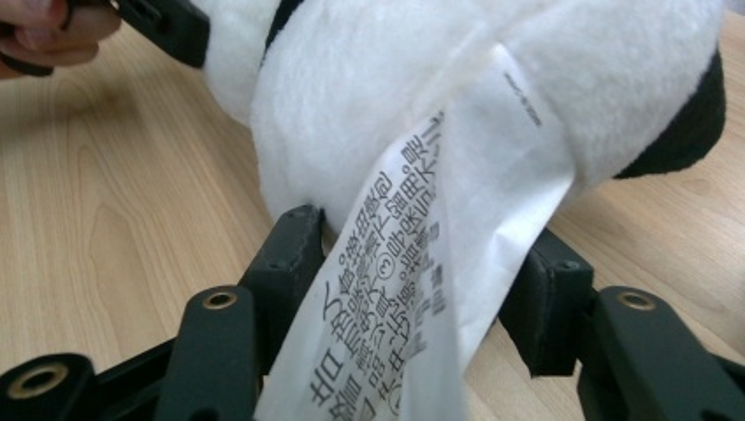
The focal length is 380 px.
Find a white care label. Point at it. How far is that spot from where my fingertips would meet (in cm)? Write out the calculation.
Where the fingertips would meet: at (401, 232), depth ≈ 11.2 cm
White care label: at (470, 181), depth ≈ 7.3 cm
Forward = object depth - fingertip depth = 7.3 - 11.2 = -3.9 cm
Right of the fingertips ≈ 1.0 cm
Down from the fingertips ≈ -1.2 cm
Straight-line distance = √(forward² + right² + down²) = √((-3.9)² + 1.0² + (-1.2)²) = 4.2 cm
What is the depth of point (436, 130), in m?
0.077
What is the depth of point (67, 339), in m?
0.175
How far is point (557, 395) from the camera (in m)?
0.152
